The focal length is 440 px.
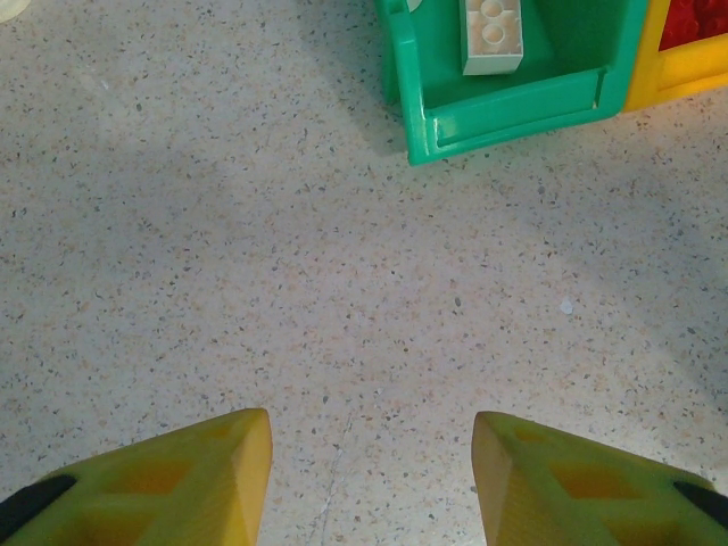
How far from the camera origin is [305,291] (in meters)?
0.263

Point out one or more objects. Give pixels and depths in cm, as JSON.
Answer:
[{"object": "white brick", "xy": [491, 34], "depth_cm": 25.5}]

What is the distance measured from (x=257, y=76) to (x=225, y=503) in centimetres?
27.1

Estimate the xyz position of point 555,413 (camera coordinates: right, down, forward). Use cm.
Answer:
(10.9, 8.0, 25.1)

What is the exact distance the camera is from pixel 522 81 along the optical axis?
272mm

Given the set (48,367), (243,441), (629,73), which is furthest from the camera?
(48,367)

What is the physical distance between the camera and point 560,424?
25.0cm

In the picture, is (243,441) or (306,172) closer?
(243,441)

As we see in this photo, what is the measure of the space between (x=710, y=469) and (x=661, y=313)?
3.50 inches

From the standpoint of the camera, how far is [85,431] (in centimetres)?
25.5

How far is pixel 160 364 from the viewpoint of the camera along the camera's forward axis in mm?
259

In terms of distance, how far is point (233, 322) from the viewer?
261 millimetres

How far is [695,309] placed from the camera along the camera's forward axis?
256 millimetres

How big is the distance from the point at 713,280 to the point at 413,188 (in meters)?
0.185

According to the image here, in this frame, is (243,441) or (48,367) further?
(48,367)

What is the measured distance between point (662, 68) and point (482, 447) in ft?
0.788

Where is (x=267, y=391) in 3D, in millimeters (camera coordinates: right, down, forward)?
(-55, 69, 256)

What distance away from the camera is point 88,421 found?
0.838 ft
